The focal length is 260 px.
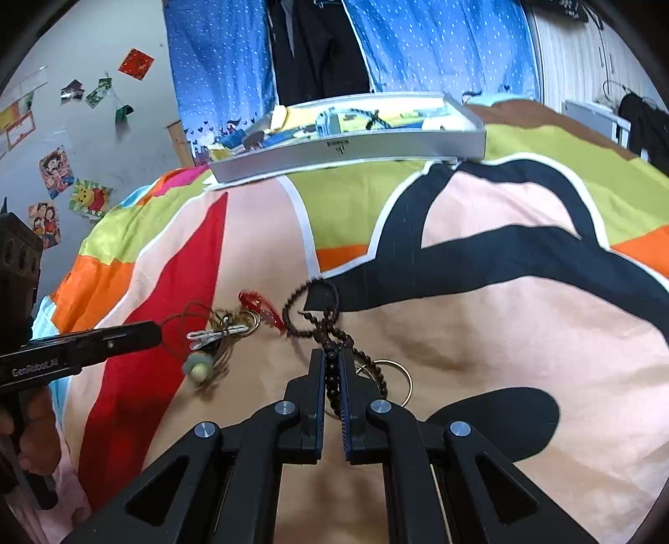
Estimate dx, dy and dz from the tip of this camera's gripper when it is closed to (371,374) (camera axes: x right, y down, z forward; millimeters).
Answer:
(28, 22, 45)

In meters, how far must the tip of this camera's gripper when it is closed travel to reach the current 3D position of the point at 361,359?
0.056

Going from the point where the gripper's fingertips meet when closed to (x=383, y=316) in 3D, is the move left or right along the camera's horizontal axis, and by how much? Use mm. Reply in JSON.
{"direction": "right", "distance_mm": 40}

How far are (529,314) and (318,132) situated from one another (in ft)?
0.920

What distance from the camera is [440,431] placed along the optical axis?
0.071 meters

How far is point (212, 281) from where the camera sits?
0.255 meters

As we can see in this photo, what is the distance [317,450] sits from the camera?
2.59 inches

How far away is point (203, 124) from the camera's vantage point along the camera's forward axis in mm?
1021

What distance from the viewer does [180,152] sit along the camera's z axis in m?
1.363

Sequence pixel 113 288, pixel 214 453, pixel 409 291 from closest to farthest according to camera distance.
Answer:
pixel 214 453 → pixel 409 291 → pixel 113 288

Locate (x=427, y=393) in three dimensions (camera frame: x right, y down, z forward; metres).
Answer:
(0.066, 0.071, 0.158)

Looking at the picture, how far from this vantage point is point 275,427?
0.226 feet

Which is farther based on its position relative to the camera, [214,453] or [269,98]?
[269,98]

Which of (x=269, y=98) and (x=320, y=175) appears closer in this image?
(x=320, y=175)

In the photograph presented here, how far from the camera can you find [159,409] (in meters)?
0.156

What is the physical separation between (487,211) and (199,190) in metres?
0.394

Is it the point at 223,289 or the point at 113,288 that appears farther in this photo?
the point at 113,288

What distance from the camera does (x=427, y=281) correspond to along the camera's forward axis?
19.6 centimetres

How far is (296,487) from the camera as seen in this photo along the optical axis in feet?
0.371

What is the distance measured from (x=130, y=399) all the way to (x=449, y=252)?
1.008 feet

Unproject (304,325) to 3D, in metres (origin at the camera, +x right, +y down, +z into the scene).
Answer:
(-0.021, 0.028, 0.209)

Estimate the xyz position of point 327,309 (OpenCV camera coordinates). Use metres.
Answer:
(-0.002, 0.015, 0.214)

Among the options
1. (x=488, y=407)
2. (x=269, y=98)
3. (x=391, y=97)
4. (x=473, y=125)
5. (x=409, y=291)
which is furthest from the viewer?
(x=269, y=98)

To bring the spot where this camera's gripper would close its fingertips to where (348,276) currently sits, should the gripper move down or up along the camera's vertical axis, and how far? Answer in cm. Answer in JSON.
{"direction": "up", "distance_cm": 4.9}

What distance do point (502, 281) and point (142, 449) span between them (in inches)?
12.15

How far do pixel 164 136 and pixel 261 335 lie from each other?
2.662 metres

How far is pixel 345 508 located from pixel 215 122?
1.456 metres
